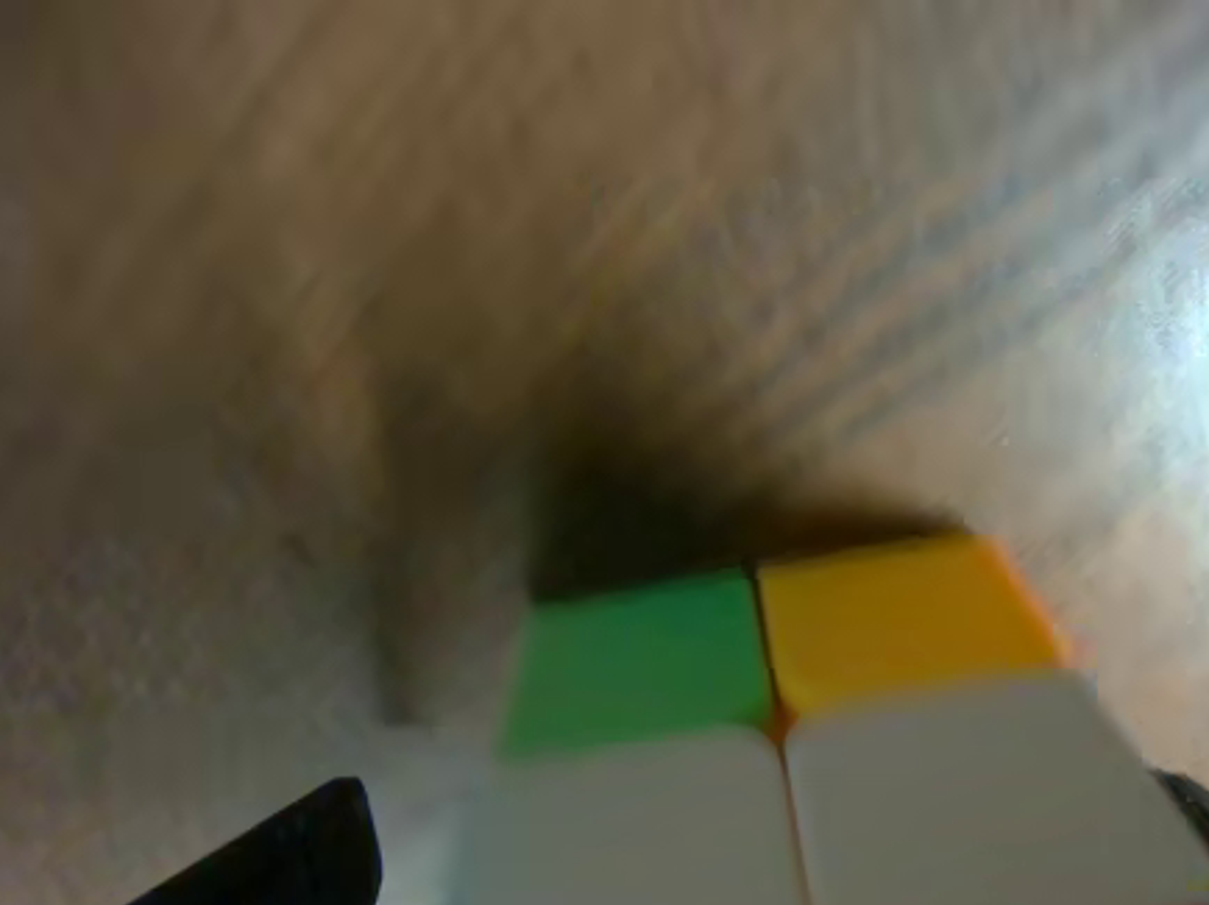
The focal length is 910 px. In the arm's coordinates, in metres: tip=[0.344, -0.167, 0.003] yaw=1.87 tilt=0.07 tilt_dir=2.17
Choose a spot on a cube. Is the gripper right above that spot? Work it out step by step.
Cube: at (1009, 867)
Where the gripper would land: (724, 749)
Offset right in the picture: about 0.018 m
Offset up in the picture: about 0.023 m, after correcting for the viewing angle (in raw pixels, the point is below the landing spot)
Picture right, in the arm's axes = (cos(yaw), sin(yaw)) = (cos(1.87), sin(1.87)) = (-0.295, 0.956)
Picture up, in the arm's axes = (-sin(yaw), cos(yaw)) = (-0.956, -0.295)
Move = offset right * picture right + offset up * picture up = 0.018 * (-0.295, 0.956) + 0.023 * (-0.956, -0.295) = (-0.027, 0.010) m
Target = tip + move = (0.344, -0.167) + (-0.027, 0.010) = (0.317, -0.157) m
Length of the move = sqrt((-0.027)^2 + 0.010^2) = 0.029 m
Lined up (within 0.02 m)? 0.029 >= 0.02, so no
